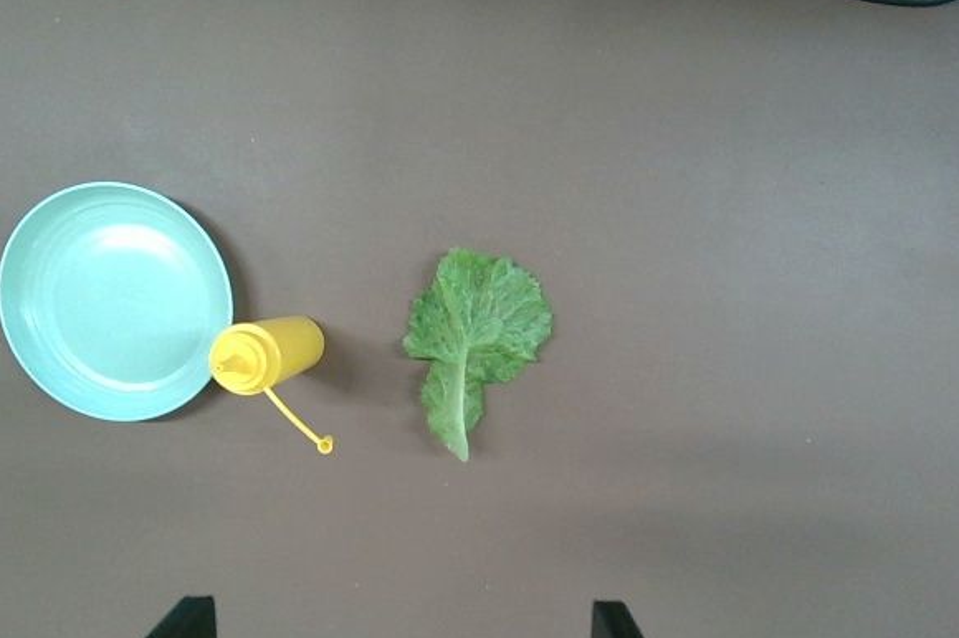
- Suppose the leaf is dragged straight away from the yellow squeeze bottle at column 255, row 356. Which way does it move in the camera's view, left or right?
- right
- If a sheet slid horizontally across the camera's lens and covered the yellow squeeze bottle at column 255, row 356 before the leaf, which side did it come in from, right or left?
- left
